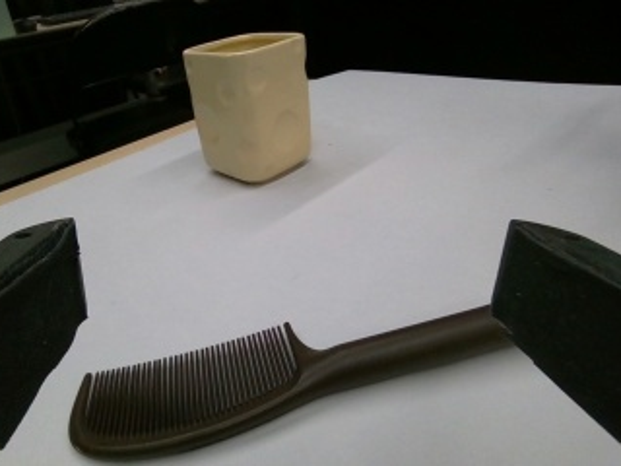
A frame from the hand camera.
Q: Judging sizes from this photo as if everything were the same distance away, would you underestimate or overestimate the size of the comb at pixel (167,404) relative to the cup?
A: Overestimate
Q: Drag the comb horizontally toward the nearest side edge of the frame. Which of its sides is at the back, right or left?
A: Right
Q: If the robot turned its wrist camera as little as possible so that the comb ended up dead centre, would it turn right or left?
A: Left
